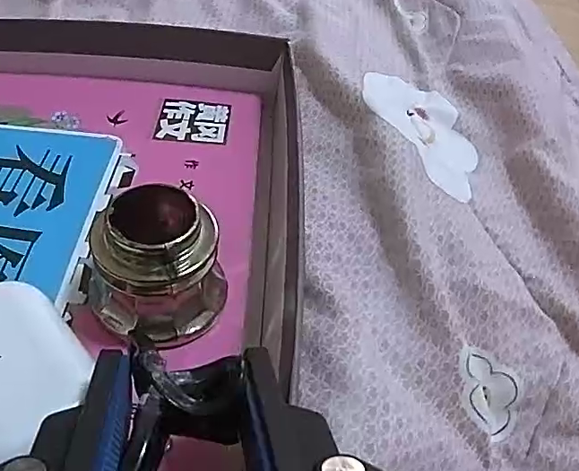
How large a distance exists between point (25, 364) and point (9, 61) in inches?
7.48

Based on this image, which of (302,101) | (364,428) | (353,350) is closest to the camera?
(364,428)

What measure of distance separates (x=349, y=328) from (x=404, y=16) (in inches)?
11.10

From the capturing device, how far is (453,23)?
0.361m

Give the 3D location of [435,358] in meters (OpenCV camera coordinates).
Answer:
(0.050, 0.041, 0.180)

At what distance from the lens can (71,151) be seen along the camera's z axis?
0.212 metres

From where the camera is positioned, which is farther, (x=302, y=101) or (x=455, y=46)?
(x=455, y=46)

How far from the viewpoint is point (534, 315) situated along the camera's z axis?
19.9cm

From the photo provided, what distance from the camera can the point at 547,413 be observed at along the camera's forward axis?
0.571 ft

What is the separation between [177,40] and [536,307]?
19.8cm

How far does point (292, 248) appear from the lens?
157 millimetres

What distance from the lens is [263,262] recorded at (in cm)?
17.9

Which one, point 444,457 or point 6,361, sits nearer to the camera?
point 6,361

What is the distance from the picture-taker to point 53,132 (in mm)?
220

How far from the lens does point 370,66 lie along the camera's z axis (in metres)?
0.309

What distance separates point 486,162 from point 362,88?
7.6cm

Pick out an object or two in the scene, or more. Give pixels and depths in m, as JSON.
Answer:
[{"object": "earbud case", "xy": [1, 369], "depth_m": 0.119}]

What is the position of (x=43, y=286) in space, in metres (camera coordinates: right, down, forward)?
(-0.078, 0.017, 0.163)
